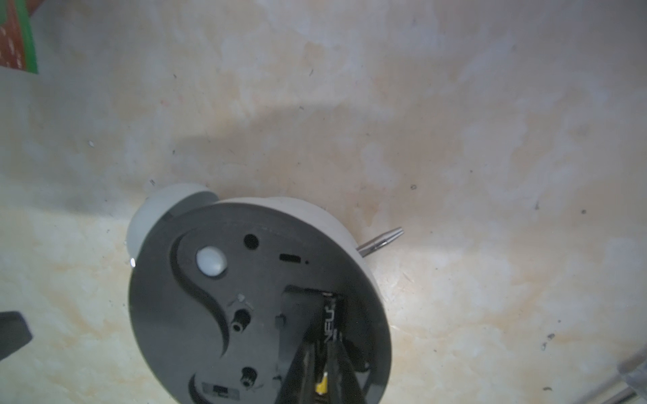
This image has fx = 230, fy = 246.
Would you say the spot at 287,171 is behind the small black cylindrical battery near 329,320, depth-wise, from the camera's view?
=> Yep.
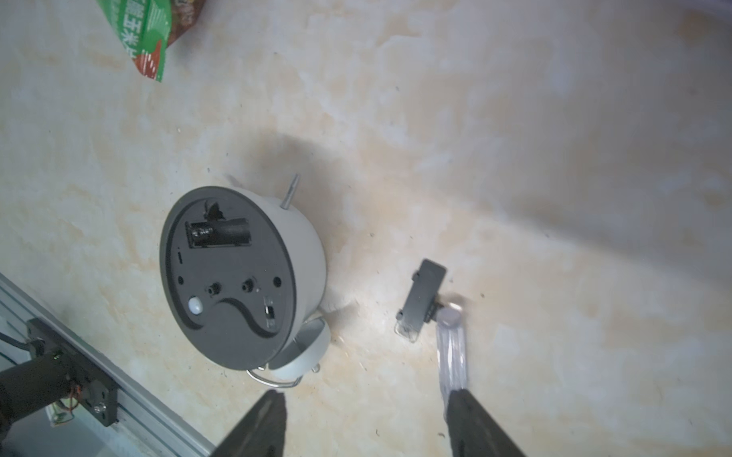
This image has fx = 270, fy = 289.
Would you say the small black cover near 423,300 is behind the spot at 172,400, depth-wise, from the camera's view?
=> Nope.
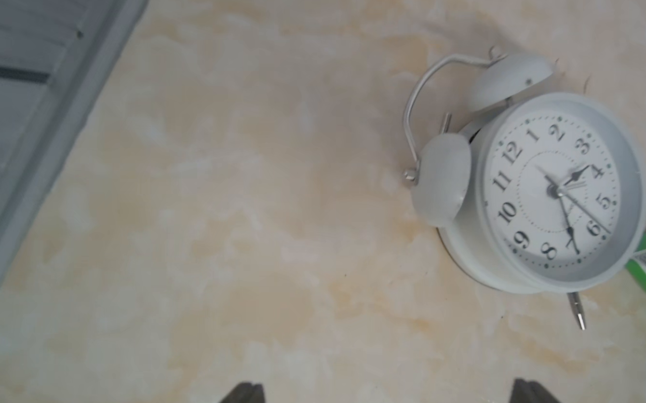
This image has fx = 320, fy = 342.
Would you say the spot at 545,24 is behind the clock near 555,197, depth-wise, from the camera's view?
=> Yep.
